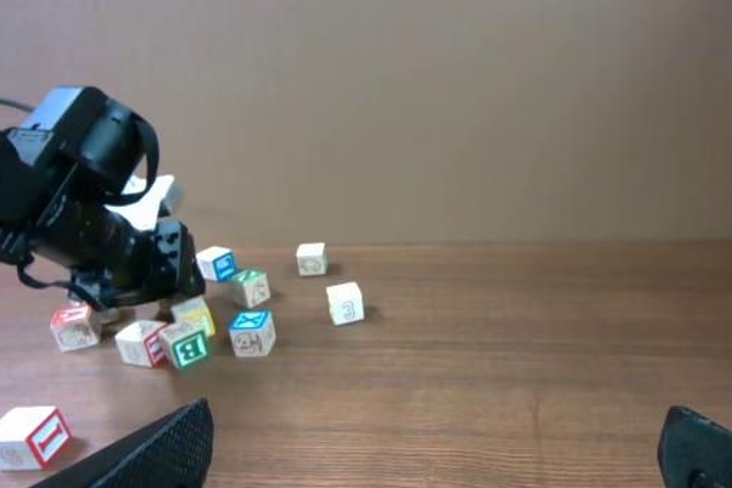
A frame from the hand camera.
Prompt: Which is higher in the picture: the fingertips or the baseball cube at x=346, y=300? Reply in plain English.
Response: The baseball cube at x=346, y=300 is higher in the picture.

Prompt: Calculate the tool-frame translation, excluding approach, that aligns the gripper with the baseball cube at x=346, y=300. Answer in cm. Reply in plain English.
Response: The gripper should go 9.0 cm left and 15.7 cm down.

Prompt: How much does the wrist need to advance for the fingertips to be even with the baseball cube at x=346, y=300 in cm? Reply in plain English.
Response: 32.4 cm.

